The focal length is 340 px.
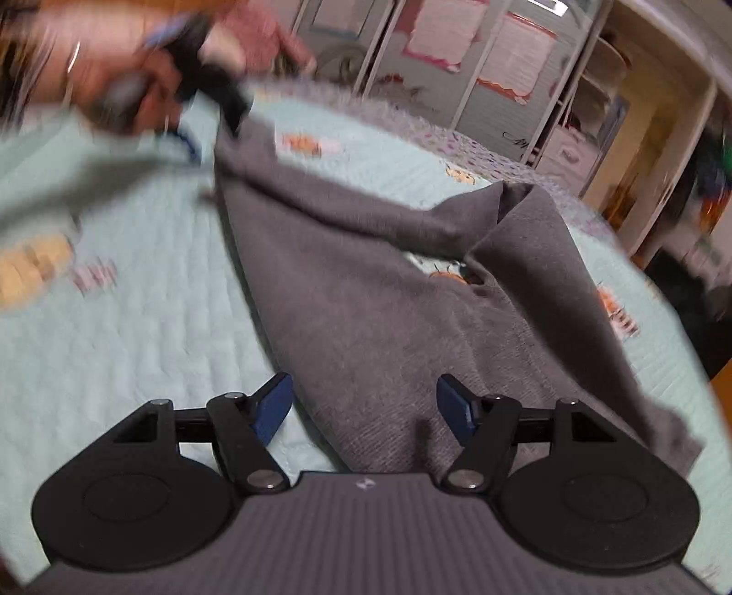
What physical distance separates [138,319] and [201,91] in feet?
0.965

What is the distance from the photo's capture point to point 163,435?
66mm

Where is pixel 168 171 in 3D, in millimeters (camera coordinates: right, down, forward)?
(-247, -158, 349)

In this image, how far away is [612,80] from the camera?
5.607ft

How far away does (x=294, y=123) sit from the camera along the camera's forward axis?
2.302 feet

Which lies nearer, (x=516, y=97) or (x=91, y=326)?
(x=91, y=326)

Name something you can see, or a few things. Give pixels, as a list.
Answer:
- grey garment (366, 293)

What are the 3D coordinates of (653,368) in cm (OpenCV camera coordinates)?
(43.1, 10.4, 37.5)

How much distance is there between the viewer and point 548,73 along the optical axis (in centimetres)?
172.7

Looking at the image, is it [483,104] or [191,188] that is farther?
[483,104]

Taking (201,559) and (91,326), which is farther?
(91,326)

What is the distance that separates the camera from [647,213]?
1791 millimetres

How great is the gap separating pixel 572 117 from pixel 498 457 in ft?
9.293

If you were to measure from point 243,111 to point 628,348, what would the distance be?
0.632 m

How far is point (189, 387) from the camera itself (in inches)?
6.73

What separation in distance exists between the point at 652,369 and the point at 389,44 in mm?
2518

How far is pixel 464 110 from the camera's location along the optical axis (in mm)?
2074

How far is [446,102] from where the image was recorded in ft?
6.821
